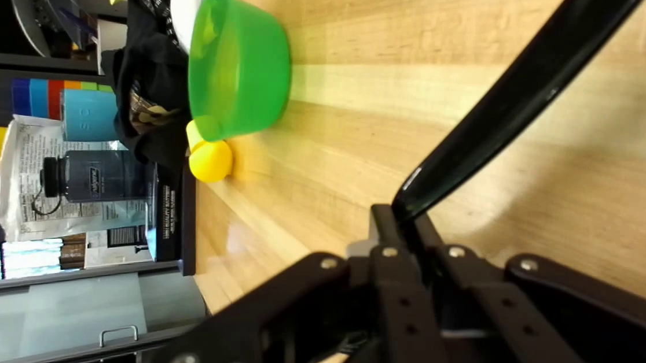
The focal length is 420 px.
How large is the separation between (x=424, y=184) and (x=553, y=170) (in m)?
0.05

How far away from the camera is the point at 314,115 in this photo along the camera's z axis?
0.30m

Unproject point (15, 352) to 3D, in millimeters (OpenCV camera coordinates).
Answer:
(-2024, 1131, 2785)

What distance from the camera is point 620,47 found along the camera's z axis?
12.8 centimetres

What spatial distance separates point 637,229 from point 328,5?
22.0 cm

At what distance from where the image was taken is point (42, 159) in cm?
73.2

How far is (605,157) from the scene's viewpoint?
0.13m

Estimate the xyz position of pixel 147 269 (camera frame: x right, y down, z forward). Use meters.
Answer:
(-1.616, 0.817, 3.916)

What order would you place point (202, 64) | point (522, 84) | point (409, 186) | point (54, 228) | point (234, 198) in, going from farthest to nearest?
point (54, 228), point (234, 198), point (202, 64), point (409, 186), point (522, 84)

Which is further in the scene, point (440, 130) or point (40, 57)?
point (40, 57)

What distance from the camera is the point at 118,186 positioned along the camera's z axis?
2.360ft

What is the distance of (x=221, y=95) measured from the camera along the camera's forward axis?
1.178 ft

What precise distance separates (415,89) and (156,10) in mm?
475

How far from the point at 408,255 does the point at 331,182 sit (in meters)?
0.16

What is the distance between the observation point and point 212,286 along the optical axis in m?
0.59

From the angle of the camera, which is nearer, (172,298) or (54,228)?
(54,228)

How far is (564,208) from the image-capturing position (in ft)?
0.47

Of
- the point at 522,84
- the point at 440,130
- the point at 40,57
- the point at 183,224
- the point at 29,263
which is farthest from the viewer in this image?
the point at 29,263

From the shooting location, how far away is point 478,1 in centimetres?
17.3

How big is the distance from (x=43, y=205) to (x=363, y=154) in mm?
661

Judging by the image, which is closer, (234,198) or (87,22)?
(234,198)

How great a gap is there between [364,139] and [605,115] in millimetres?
133

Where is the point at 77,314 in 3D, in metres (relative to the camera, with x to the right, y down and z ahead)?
(-1.860, 1.012, 3.208)
